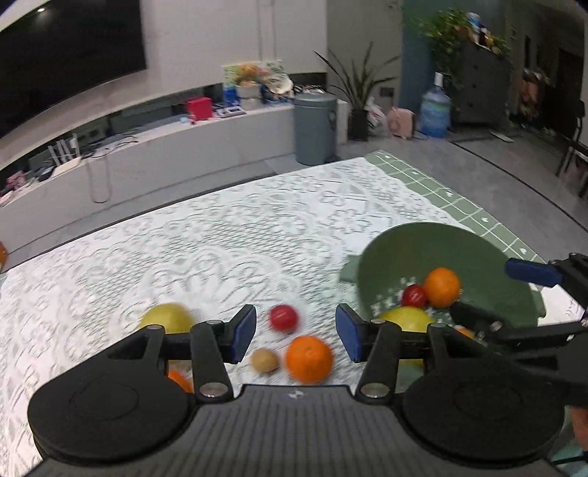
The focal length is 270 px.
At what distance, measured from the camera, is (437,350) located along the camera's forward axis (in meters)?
0.074

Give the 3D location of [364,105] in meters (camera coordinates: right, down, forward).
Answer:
(0.484, -0.997, 1.737)

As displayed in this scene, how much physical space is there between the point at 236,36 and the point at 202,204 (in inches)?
56.58

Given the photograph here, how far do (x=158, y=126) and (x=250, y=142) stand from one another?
0.586 m

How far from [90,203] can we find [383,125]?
2.034 metres

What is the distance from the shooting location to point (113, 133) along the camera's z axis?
130.3 centimetres

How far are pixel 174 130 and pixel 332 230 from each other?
1.280 metres

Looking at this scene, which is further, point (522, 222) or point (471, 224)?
point (522, 222)

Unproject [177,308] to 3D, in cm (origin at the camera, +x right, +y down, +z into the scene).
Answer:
(-11.6, 6.2, 24.7)

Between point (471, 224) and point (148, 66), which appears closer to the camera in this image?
point (471, 224)

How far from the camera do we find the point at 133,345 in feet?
0.263

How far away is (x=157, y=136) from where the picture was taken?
1243mm

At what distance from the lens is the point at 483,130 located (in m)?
2.396

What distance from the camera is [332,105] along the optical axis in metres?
1.329

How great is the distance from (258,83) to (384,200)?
1386 mm

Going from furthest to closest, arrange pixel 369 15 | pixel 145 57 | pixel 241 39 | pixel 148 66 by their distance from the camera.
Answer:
pixel 369 15, pixel 241 39, pixel 148 66, pixel 145 57

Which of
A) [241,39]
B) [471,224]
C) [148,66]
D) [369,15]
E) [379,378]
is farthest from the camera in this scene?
[369,15]

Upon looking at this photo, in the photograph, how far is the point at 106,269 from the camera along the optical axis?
0.359 meters

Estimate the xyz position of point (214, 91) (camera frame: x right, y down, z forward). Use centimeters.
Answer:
(-50.5, -96.2, 146.8)

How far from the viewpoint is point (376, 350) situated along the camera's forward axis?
81 millimetres

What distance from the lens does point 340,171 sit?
0.565 metres

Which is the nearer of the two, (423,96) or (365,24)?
(365,24)

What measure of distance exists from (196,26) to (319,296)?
1.662 metres
